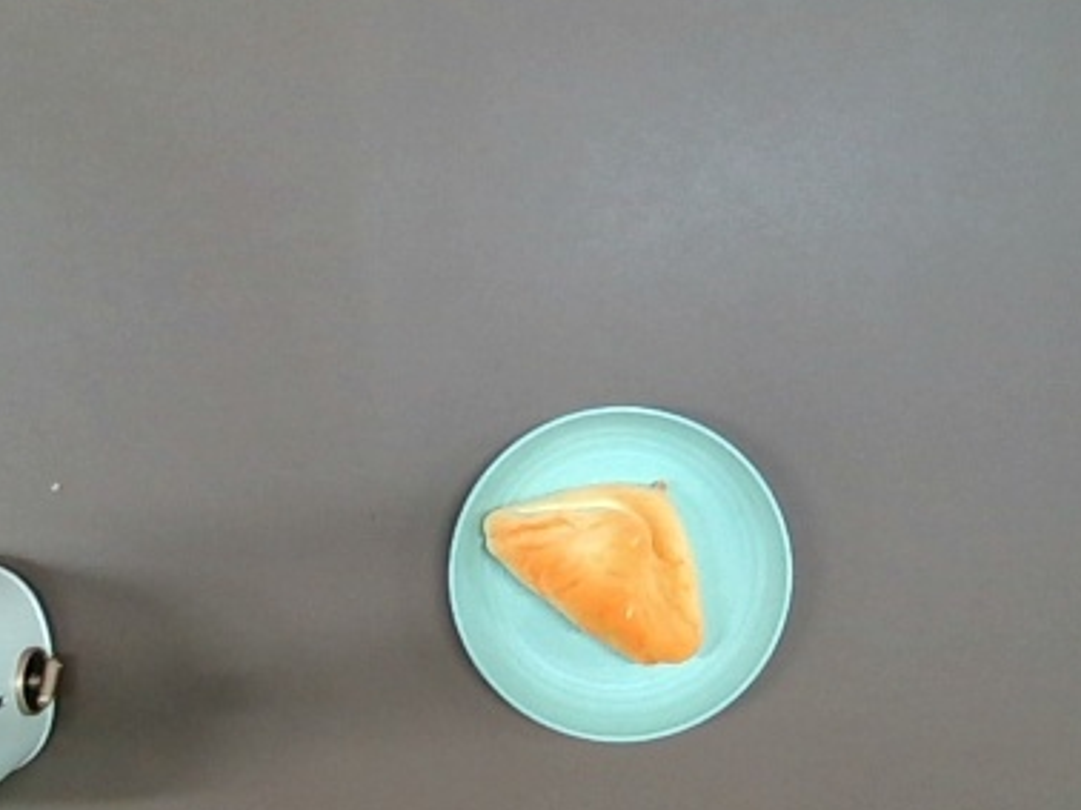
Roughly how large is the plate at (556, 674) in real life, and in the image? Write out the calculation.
Real span: about 20.1 cm
Opposite edges: (450, 573), (790, 573)
Apparent span = 790 - 450 = 340 px
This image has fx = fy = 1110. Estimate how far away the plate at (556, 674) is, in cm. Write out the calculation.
Depth = focal length * real span / apparent span = 1110 * 20.1 / 340 = 65.6 cm
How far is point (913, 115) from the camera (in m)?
0.635
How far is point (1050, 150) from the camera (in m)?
0.637
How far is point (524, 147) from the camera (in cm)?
64.0
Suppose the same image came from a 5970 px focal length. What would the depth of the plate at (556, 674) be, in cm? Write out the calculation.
Depth = focal length * real span / apparent span = 5970 * 20.1 / 340 = 352.9 cm
